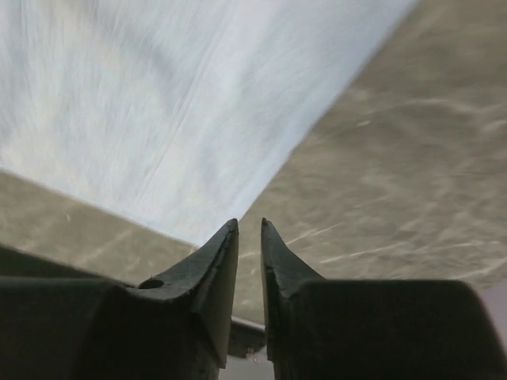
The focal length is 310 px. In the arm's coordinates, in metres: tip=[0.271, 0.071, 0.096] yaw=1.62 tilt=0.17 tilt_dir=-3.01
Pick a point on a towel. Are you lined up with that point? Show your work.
Towel: pixel (158, 103)
Where the gripper would land: (255, 130)
Gap right in the image ≈ -0.064 m
Gap up in the image ≈ 0.021 m
Image right, in the arm's axes = (cos(yaw), sin(yaw)) = (cos(1.62), sin(1.62)) = (-0.049, 0.999)
Image up, in the arm's axes = (-sin(yaw), cos(yaw)) = (-0.999, -0.049)
Move = gap right × image right + gap up × image up = -0.064 × (-0.049, 0.999) + 0.021 × (-0.999, -0.049) = (-0.018, -0.065) m
Goal = tip + move = (0.271, 0.071) + (-0.018, -0.065) = (0.253, 0.006) m
Distance to move = √((-0.018)² + (-0.065)²) = 0.067 m
Lined up (within 0.02 m)? 0.067 ≥ 0.02, so no
